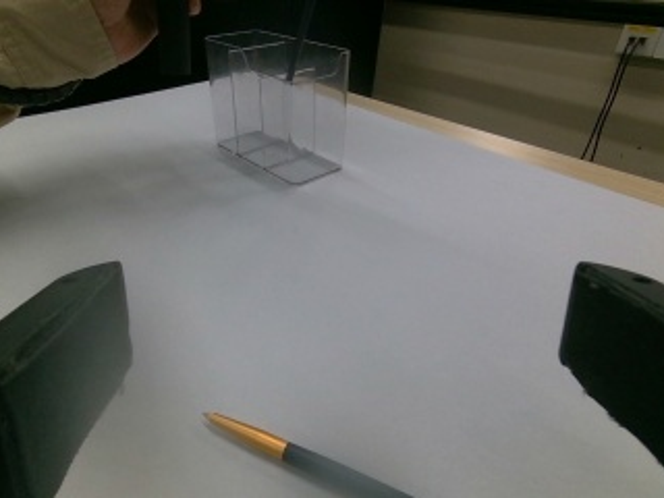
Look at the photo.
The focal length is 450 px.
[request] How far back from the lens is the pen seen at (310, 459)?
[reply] 0.172 m.
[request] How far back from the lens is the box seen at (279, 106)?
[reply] 0.347 m.
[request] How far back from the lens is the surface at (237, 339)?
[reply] 0.230 m.
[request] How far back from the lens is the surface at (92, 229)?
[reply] 0.312 m.
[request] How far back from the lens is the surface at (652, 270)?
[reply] 0.291 m.
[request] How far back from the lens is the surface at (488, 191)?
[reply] 0.376 m.
